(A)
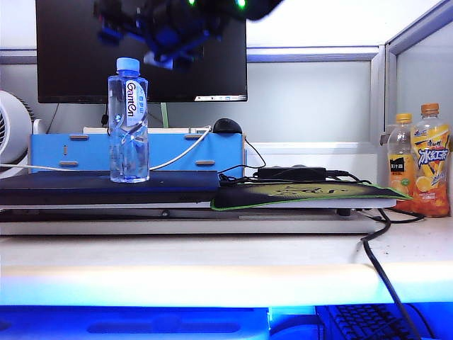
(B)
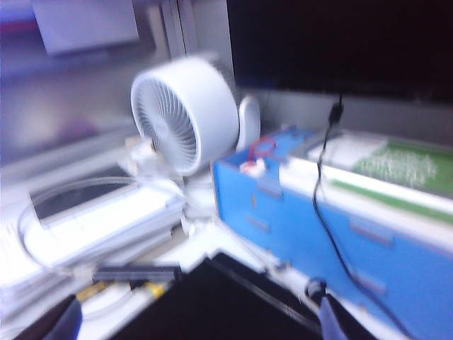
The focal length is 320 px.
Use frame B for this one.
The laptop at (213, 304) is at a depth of 35 cm.
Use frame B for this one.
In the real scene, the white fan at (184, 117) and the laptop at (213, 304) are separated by 33 cm, point to point.
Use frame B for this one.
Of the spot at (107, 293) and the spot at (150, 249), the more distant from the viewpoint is the spot at (150, 249).
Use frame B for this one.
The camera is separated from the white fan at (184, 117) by 57 cm.
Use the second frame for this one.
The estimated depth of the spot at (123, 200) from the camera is 57 cm.
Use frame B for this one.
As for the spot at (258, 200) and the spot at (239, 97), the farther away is the spot at (239, 97).
